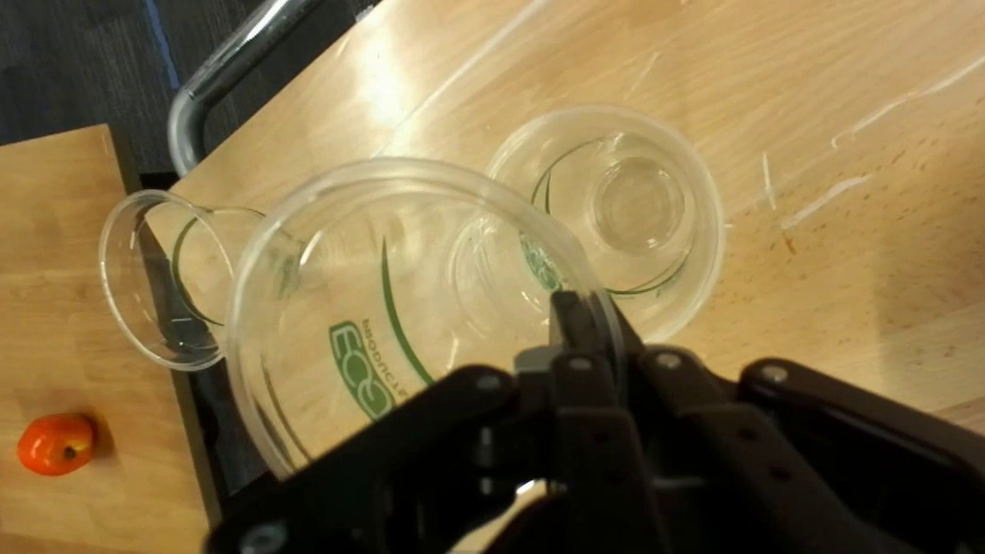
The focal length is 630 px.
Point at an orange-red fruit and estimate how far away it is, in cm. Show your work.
Location: (57, 444)
Opposite edges: (55, 414), (61, 475)
Span in pixels = √((61 - 55)² + (475 - 414)²) = 61 px
Real span ≈ 7.3 cm
Depth = focal length · real span / span in pixels = 630 · 7.3 / 61 = 75.4 cm
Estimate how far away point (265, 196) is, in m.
0.425
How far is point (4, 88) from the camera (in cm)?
180.7
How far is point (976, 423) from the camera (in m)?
0.303
